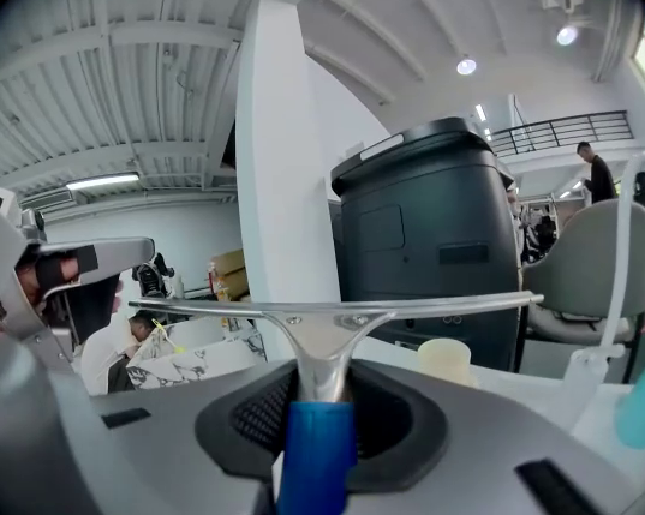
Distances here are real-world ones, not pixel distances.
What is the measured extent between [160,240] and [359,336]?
4.303 meters

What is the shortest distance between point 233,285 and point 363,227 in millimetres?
1451

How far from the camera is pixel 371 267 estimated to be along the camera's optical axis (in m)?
0.554

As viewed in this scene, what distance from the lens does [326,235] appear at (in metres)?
0.570

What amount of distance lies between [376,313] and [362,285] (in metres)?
0.494

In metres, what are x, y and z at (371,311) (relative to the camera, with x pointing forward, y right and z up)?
(0.113, 0.032, -0.035)

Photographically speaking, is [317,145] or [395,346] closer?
[395,346]

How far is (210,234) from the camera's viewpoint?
3.485 meters

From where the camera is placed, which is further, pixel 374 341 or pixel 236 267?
pixel 236 267

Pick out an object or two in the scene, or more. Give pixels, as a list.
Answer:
- blue handle (314, 469)
- blade (336, 309)

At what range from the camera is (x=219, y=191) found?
3276mm

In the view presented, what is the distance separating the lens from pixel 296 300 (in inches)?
19.22

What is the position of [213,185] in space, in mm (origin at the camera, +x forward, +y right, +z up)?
(3087, -2083, 1407)

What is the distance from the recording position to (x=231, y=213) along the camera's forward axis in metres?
3.775

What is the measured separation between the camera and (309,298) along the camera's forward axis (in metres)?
0.514

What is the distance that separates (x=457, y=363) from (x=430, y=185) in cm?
39.7

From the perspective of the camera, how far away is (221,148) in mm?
2068

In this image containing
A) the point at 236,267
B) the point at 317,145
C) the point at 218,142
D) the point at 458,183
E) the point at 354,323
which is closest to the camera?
the point at 354,323
